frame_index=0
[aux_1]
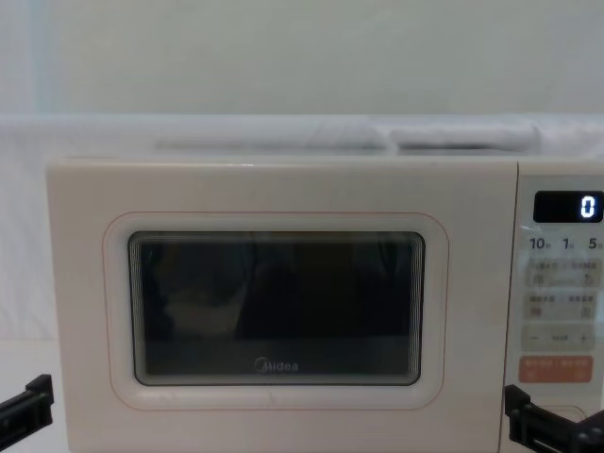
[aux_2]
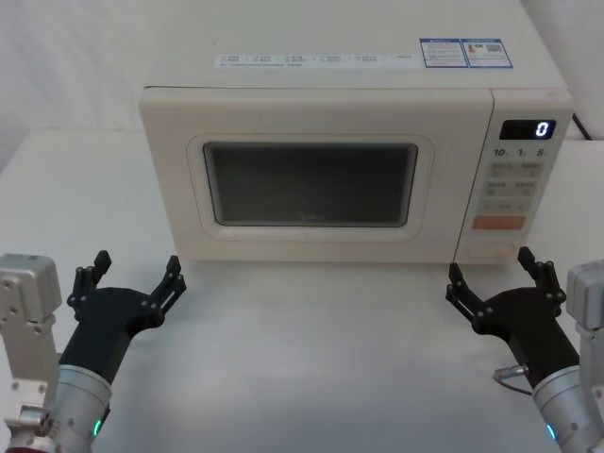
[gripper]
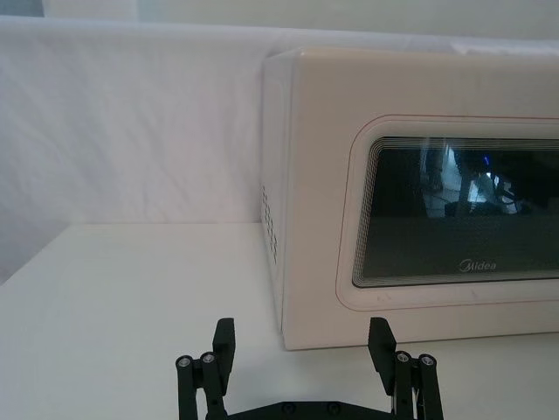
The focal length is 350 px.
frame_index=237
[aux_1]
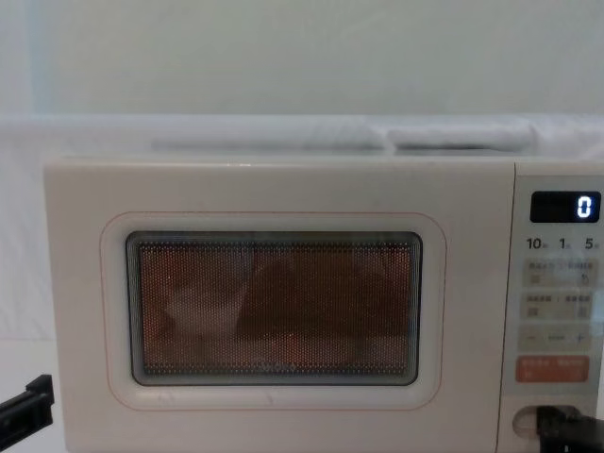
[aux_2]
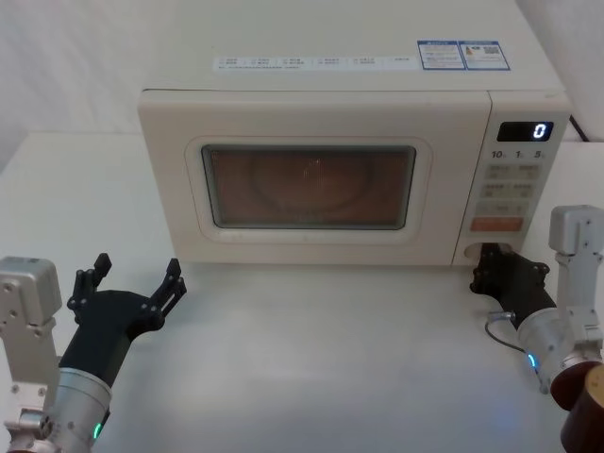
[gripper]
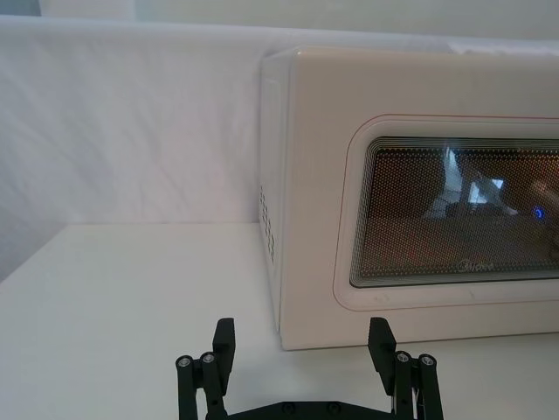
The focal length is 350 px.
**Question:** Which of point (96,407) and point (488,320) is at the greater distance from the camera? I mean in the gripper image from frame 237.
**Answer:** point (488,320)

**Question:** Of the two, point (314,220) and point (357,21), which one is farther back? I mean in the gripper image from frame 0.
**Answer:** point (357,21)

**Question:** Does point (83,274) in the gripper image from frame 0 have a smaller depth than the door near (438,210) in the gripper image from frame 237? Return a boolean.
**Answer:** false

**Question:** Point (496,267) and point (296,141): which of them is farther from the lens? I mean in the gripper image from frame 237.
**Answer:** point (496,267)

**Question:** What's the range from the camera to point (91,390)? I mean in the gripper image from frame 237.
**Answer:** 28.1 centimetres

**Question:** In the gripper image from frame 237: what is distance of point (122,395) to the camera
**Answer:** 27.9 centimetres

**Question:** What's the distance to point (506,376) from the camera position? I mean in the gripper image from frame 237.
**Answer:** 28.7 centimetres

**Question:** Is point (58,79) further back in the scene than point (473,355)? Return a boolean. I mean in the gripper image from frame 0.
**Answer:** true

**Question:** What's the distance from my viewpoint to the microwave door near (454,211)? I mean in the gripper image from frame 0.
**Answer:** 27.0 centimetres

